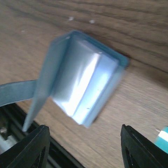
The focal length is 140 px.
Operator: Gripper needs to face the shiny ribbed pockets located at <84, 80>. What's the shift across and up/down? Answer in mm. Count right and up as positive.
Robot: -2, +9
Operator: How far ahead of the fingertips is the shiny ribbed pockets located at <84, 80>, measured along the gripper's pointing direction? Answer in mm.
Robot: 72
